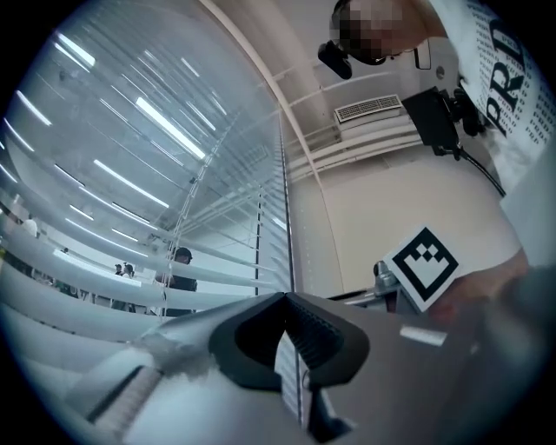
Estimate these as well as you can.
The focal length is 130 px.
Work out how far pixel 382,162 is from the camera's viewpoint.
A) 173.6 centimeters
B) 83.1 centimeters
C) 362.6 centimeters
A
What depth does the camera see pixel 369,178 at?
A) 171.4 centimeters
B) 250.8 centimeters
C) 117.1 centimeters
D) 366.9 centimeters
A
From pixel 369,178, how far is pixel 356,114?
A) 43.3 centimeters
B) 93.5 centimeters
B
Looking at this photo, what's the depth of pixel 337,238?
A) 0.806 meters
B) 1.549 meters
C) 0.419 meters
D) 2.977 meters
B
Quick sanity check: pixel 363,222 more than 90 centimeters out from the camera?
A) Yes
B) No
A
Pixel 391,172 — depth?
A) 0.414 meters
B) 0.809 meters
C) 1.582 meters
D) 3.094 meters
C
